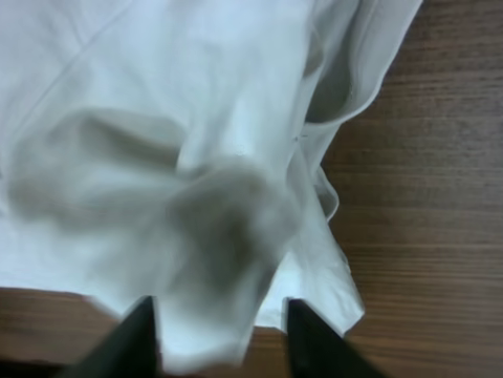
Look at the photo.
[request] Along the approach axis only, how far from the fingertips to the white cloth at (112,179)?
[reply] Roughly 7.5 cm ahead of the tips.
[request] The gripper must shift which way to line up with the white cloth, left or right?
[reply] I'd say left.
